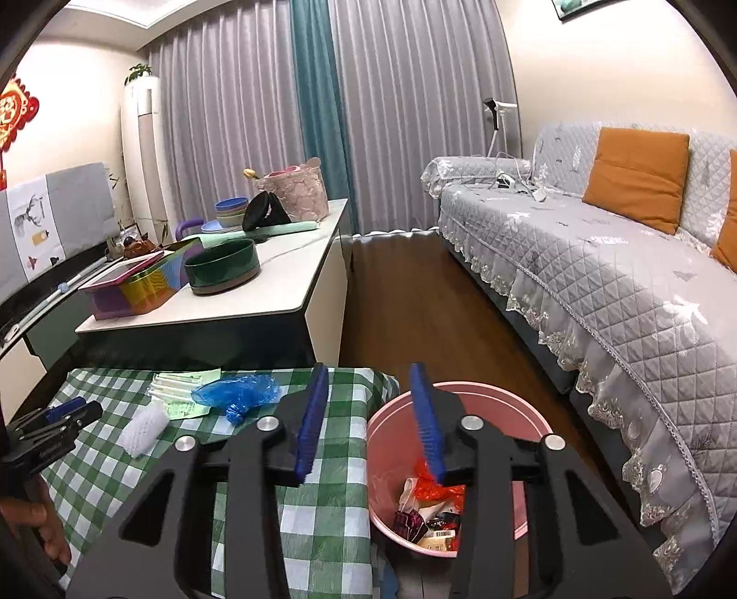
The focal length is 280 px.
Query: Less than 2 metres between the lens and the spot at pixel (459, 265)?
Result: yes
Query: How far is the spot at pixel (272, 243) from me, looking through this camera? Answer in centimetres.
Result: Depth: 69.5 centimetres.
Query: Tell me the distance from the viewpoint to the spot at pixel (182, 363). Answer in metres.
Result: Somewhere near 0.398 metres.
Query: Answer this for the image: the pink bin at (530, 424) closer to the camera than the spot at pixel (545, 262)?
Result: yes
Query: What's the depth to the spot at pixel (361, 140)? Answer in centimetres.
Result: Approximately 190.4 centimetres.
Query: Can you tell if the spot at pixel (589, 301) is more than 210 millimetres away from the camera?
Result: yes
